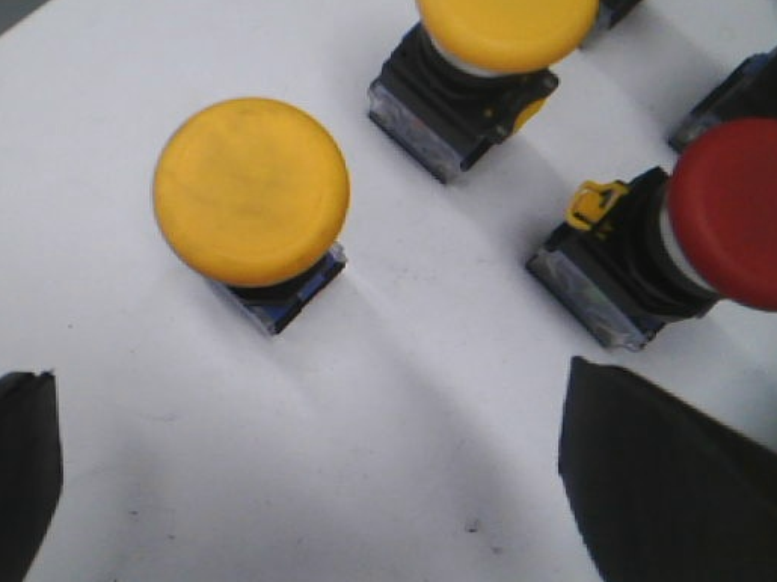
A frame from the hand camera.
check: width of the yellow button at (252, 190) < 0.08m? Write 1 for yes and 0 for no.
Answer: 1
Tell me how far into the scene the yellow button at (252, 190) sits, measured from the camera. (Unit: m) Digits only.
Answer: 0.140
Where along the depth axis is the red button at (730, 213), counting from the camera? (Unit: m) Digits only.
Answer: 0.140
